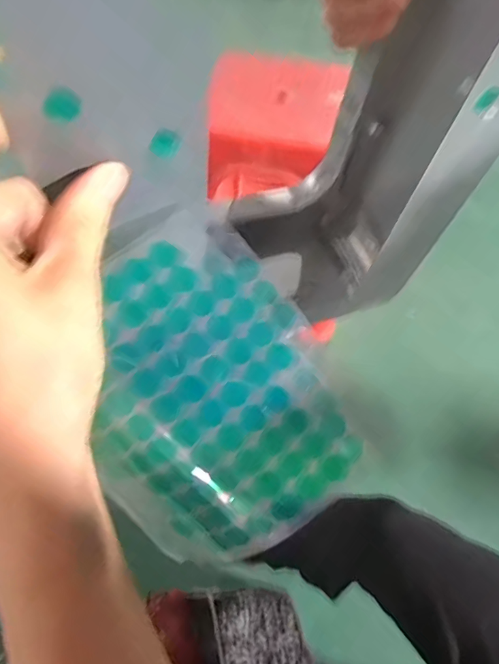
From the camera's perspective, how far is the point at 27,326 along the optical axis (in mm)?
143

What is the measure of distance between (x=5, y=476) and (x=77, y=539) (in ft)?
0.117

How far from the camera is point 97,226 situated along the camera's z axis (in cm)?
17.4

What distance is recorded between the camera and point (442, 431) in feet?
3.083

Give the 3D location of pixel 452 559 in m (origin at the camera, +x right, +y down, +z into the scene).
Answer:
(0.199, 0.225, 0.429)

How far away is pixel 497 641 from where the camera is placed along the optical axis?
385mm

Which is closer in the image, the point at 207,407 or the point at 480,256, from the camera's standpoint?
the point at 207,407

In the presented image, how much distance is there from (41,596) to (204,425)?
80 millimetres

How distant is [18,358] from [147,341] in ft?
0.181

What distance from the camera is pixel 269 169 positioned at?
80.1 centimetres

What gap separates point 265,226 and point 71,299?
1.060 ft

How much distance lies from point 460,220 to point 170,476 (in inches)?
45.91

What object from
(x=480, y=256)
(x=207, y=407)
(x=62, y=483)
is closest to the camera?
(x=62, y=483)

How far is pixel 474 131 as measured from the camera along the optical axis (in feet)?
0.798

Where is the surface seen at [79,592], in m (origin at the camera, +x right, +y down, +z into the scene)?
(-0.058, 0.090, 0.153)

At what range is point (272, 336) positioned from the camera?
19.9cm

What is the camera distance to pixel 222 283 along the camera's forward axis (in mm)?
199

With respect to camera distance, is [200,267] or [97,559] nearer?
[97,559]

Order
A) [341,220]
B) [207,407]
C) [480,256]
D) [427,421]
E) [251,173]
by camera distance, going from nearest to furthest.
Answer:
[207,407]
[341,220]
[251,173]
[427,421]
[480,256]

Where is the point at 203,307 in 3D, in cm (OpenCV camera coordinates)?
(-2.0, -1.0, 19.5)

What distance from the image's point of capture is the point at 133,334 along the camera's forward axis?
7.31 inches

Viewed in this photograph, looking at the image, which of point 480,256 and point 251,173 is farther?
point 480,256

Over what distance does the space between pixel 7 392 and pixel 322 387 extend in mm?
122
